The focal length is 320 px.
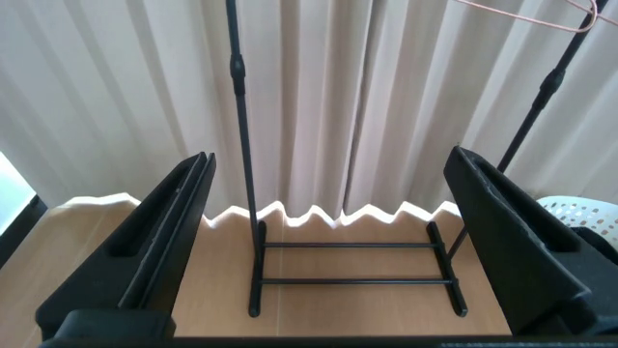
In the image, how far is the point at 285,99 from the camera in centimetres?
103.0

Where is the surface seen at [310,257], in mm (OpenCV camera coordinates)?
(23, 352, 1322)

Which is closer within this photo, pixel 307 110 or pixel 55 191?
pixel 307 110

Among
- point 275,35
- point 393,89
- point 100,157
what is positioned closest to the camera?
point 275,35

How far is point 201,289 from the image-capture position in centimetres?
120.9

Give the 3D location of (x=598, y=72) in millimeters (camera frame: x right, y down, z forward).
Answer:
(922, -317, 987)

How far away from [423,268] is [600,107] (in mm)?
836

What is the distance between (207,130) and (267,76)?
1.029ft

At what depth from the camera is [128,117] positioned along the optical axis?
111.4 centimetres

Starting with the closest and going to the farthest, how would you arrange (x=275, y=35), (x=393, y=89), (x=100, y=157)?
(x=275, y=35), (x=393, y=89), (x=100, y=157)

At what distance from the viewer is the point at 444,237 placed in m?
1.399

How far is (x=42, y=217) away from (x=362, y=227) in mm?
1488

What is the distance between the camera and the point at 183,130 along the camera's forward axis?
1.097 metres

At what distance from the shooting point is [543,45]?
37.08 inches

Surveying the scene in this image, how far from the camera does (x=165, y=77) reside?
970 mm

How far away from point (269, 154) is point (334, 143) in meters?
0.248

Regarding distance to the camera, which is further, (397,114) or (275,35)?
(397,114)

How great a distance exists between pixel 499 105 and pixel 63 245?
5.935 feet

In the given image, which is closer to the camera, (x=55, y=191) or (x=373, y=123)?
(x=373, y=123)

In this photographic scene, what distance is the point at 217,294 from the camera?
1.198 metres

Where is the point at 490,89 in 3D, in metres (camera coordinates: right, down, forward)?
(0.589, -0.266, 0.999)

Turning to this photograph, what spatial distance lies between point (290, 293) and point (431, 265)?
590 mm

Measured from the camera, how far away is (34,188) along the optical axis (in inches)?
55.66
